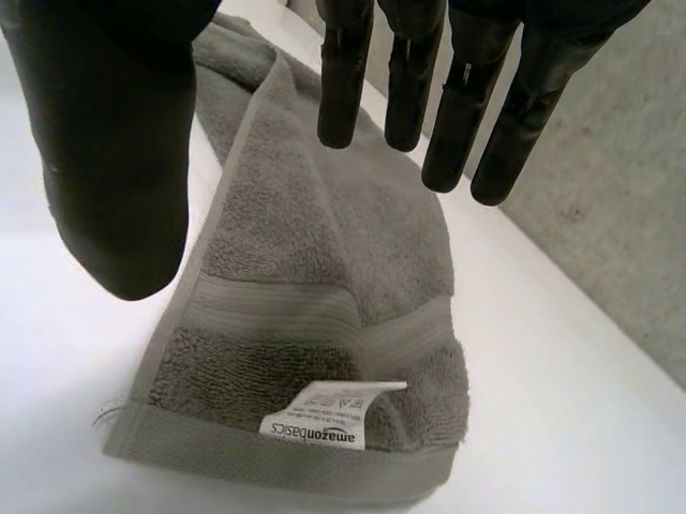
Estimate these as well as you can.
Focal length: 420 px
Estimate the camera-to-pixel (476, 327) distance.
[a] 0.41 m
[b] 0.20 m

a

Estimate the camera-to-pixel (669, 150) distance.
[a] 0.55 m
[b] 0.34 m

a

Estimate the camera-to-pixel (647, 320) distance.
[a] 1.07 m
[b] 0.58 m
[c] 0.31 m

b

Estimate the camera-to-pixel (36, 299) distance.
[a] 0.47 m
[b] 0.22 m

b

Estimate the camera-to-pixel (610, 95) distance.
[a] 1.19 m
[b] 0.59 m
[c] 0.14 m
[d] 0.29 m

b

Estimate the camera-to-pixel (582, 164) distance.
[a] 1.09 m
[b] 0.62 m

b

